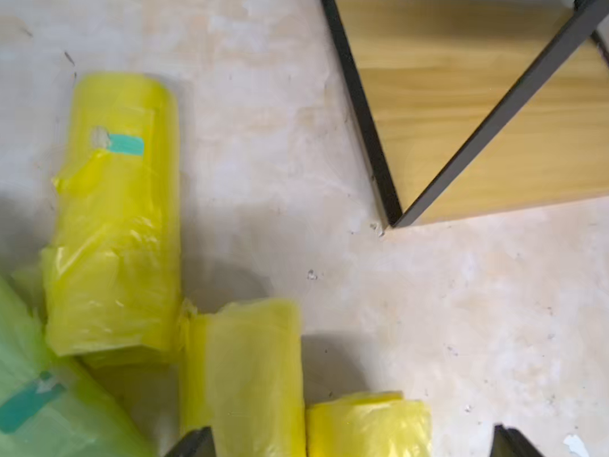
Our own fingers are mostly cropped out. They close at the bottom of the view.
end-effector offset to the light green roll located at x=32, y=448 ... 11.4cm to the left; 3.4cm down; 2.4cm forward
fingertips to the yellow roll located at x=368, y=432 along approach axis ... 4.4cm
side offset from the gripper to the yellow roll located at x=368, y=432 ... 0.4cm to the right
